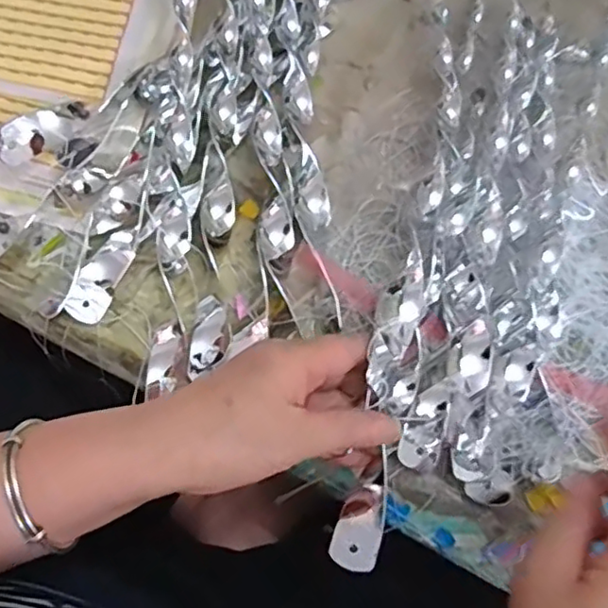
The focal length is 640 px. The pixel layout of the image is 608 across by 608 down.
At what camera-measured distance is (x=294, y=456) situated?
0.976ft

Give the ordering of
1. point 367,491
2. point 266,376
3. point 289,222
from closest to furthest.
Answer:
point 266,376 → point 367,491 → point 289,222

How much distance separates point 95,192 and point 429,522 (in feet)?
0.90

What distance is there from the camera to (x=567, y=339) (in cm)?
38.2

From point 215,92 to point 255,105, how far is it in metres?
0.03

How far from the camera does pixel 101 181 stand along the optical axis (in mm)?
383

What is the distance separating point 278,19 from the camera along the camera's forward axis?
402 mm

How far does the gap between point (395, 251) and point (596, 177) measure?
5.17 inches

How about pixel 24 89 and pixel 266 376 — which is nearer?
pixel 266 376

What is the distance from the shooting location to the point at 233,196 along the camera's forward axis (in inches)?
15.47

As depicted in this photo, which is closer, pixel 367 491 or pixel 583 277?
pixel 367 491

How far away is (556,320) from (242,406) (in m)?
0.20

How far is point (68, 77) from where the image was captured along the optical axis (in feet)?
1.31

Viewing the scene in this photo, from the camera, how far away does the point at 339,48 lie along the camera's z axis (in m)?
0.42

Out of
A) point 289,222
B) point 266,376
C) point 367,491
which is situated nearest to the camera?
point 266,376

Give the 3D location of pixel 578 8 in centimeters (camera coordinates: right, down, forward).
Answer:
(18.0, -19.5, 43.2)

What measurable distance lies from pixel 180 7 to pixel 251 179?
0.11 metres

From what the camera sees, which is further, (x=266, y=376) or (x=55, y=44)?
(x=55, y=44)

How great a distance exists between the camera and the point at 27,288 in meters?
0.38

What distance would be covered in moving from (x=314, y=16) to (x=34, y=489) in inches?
12.96

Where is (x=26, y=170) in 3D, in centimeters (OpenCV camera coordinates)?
(-17.3, -8.3, 38.8)

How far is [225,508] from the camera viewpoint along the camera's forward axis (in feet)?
1.56

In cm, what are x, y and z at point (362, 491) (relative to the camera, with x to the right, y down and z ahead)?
(3.1, 10.3, 35.3)
